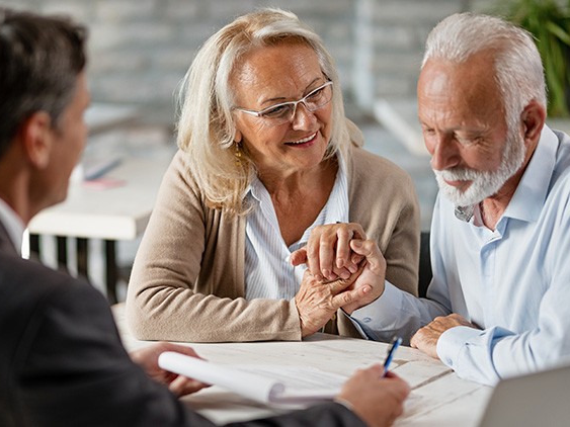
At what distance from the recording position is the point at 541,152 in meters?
1.84

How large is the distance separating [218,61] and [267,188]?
0.28m

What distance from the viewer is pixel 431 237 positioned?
215 centimetres

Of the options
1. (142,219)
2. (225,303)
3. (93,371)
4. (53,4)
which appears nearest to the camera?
(93,371)

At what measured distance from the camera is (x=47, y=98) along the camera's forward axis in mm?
1254

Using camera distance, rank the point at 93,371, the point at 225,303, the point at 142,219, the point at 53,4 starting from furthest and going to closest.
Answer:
the point at 53,4 → the point at 142,219 → the point at 225,303 → the point at 93,371

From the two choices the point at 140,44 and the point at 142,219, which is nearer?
the point at 142,219

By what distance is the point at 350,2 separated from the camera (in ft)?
14.9

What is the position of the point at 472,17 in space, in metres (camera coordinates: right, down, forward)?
(0.31, -0.33, 1.84)

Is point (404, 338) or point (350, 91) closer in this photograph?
point (404, 338)

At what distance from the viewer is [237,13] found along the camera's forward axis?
4602 millimetres

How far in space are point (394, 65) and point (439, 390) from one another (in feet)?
9.52

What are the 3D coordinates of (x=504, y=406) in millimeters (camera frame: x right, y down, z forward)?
(197, 173, 988)

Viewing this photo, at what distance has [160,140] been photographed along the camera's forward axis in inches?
187

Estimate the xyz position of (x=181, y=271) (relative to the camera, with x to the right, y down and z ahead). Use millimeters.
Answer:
(-197, 111, 2083)

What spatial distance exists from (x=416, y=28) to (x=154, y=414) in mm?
3394

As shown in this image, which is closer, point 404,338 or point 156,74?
point 404,338

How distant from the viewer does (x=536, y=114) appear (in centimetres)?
181

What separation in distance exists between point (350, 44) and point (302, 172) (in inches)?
97.3

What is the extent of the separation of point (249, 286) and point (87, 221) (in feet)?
3.00

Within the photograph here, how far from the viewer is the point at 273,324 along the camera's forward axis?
197cm

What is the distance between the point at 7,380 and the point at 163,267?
891 millimetres

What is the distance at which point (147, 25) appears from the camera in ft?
15.2
